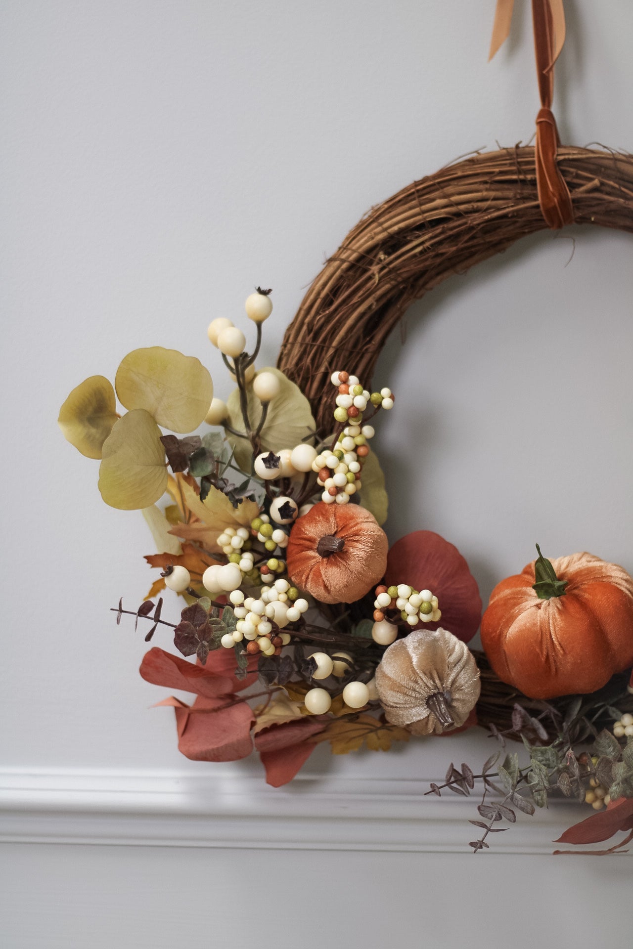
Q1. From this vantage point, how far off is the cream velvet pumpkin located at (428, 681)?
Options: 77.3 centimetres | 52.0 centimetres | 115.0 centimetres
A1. 52.0 centimetres

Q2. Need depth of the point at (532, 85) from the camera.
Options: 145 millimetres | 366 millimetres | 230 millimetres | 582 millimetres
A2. 582 millimetres

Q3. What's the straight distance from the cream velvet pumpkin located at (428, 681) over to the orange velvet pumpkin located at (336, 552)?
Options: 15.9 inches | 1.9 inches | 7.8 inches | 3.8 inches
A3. 3.8 inches

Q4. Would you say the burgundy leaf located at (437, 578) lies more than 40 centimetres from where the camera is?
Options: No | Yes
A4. Yes

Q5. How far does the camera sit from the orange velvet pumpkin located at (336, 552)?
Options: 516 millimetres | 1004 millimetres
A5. 516 millimetres

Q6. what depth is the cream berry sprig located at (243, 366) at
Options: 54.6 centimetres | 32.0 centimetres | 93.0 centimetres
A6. 54.6 centimetres

